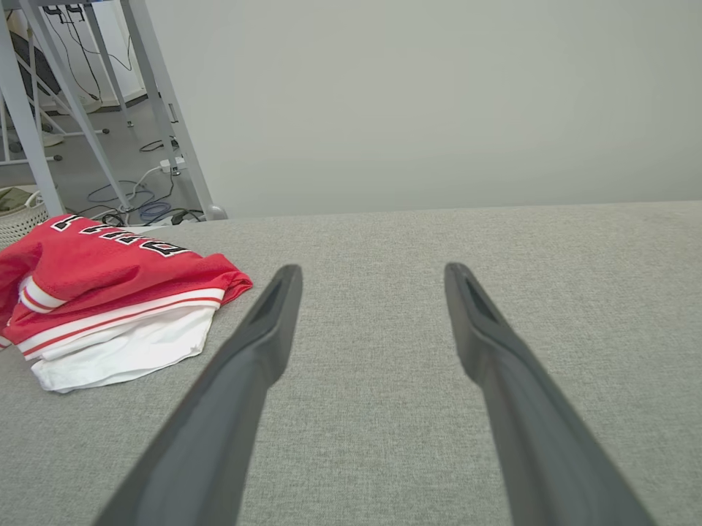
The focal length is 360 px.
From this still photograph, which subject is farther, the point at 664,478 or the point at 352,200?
the point at 352,200

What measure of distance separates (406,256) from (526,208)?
0.20 m

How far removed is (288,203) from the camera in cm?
74.5

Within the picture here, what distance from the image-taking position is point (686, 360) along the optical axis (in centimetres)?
24.5

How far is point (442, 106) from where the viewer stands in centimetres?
58.3

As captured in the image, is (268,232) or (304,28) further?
(304,28)

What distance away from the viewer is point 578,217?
42.1cm

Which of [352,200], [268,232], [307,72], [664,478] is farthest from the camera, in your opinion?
[352,200]

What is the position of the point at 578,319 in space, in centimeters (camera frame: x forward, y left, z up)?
(28.4, -18.4, -4.6)

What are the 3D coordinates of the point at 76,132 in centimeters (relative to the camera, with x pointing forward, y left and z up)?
(223.5, 175.3, 83.4)

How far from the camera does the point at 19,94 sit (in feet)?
2.68

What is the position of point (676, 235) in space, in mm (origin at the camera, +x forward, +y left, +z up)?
(370, -355, 30)

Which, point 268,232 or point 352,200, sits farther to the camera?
point 352,200

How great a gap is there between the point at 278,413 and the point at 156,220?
1220mm

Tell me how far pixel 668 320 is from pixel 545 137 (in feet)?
1.37

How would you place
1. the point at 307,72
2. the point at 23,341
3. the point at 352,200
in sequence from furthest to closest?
the point at 352,200, the point at 307,72, the point at 23,341

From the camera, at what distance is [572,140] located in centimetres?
58.8

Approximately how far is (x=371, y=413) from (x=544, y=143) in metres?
0.57

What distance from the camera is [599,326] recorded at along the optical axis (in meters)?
0.28

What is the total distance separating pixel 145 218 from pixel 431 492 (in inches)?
54.00

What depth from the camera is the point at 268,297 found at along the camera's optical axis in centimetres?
9.2

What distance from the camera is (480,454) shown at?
21.6cm

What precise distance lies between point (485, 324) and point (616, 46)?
64.3cm
